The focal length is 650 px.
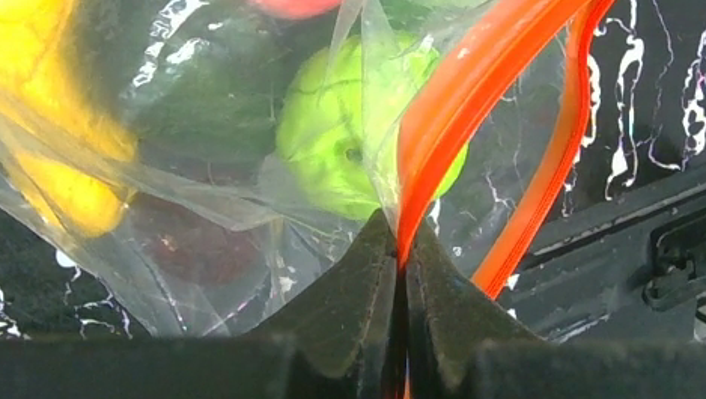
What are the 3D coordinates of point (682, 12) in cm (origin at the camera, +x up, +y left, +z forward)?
(12.7, -22.4, 41.6)

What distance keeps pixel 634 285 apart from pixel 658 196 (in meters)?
0.071

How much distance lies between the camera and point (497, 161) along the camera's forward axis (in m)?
0.393

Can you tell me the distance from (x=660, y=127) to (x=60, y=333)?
0.390 m

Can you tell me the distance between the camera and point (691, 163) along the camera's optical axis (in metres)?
0.467

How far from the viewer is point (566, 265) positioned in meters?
0.447

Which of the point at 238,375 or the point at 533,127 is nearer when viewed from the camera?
the point at 238,375

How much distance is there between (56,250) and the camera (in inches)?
12.14

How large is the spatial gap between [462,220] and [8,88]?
10.02 inches

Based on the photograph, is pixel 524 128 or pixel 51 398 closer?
pixel 51 398

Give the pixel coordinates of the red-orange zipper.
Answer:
(491,67)

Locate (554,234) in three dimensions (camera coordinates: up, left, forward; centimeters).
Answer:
(-2.3, -13.6, 43.2)

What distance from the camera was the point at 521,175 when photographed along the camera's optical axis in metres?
0.403

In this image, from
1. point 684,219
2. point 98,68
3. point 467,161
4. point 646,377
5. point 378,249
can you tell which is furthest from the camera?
point 684,219

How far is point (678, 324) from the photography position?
520mm

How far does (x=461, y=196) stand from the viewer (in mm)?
391

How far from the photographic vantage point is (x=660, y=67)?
42.3cm

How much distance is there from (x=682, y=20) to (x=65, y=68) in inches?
15.03
